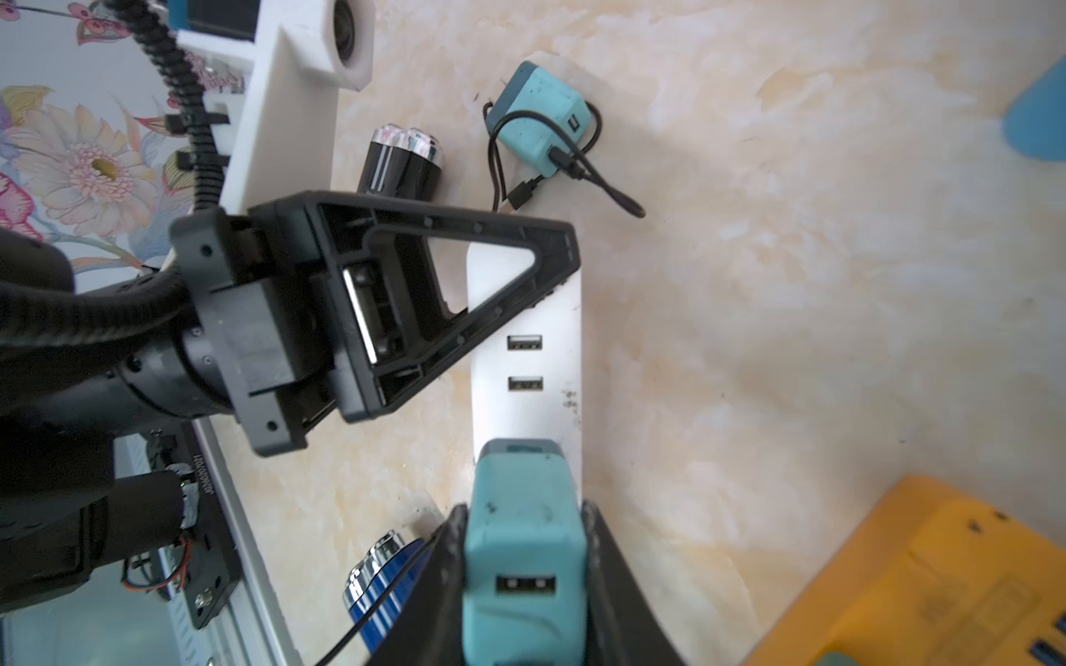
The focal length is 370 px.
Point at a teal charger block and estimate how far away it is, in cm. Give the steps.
Pixel: (527, 546)
Edge pixels: (464, 552), (587, 552)
Size in the image = 587 - 464 = 123 px
Real size ≈ 2.4 cm
Depth = focal length × real size / size in the image = 370 × 2.4 / 123 = 7.2 cm
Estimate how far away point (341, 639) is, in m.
0.238
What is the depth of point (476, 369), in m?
0.139
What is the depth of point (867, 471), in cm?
14.4
